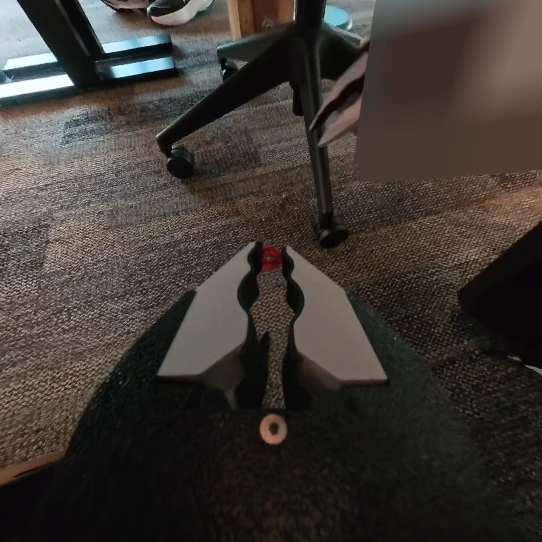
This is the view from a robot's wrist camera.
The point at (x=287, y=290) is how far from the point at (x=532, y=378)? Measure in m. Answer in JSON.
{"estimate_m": 0.480}

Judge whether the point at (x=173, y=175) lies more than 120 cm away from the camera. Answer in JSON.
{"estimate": false}

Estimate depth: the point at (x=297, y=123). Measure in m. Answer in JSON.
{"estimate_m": 0.636}

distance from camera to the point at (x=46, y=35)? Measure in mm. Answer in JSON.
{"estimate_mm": 601}

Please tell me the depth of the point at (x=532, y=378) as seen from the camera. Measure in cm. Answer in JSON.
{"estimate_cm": 34.4}

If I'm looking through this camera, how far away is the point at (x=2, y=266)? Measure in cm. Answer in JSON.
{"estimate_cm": 45.2}

